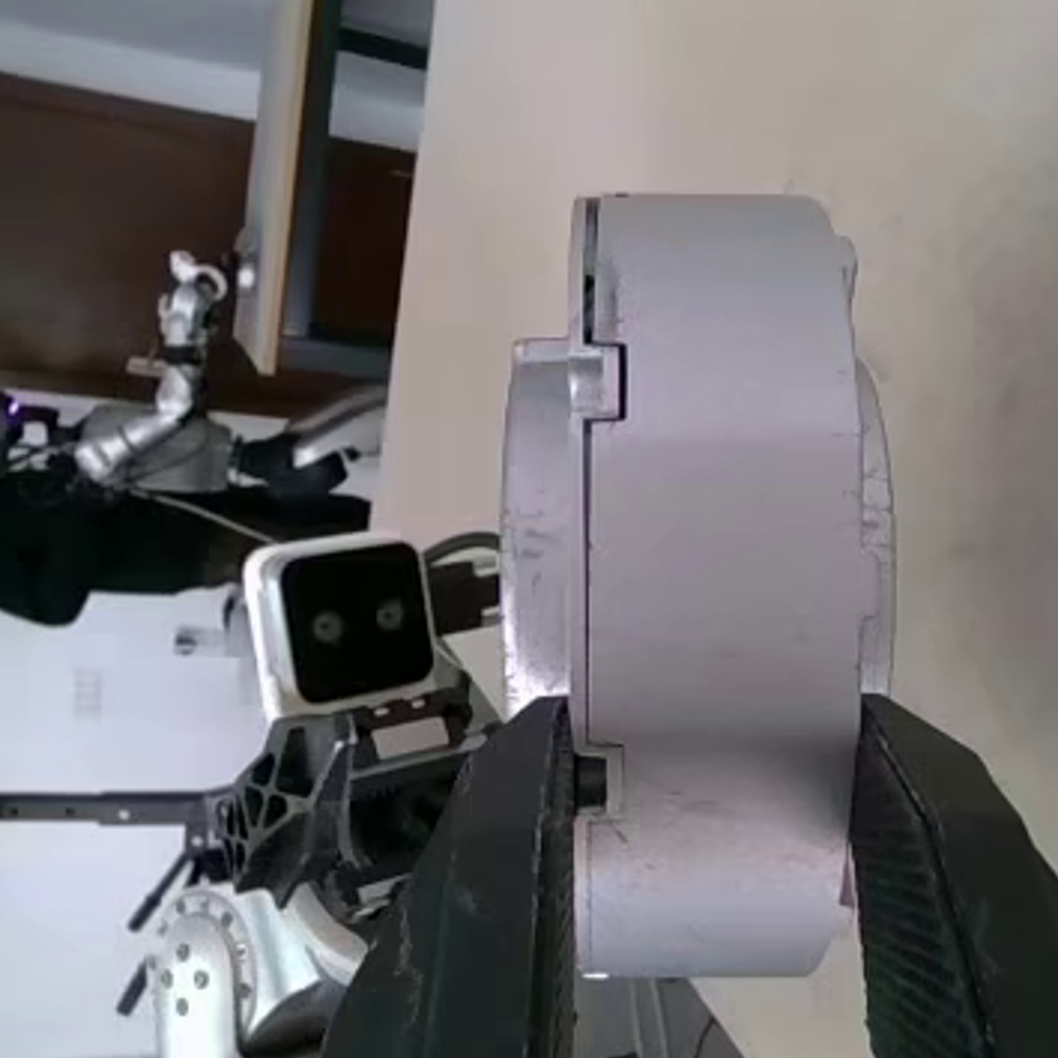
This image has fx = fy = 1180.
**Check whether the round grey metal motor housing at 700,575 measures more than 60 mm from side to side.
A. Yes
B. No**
B.

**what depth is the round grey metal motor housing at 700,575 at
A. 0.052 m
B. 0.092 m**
B.

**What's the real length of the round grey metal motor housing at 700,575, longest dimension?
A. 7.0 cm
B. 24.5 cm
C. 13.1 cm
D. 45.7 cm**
A.

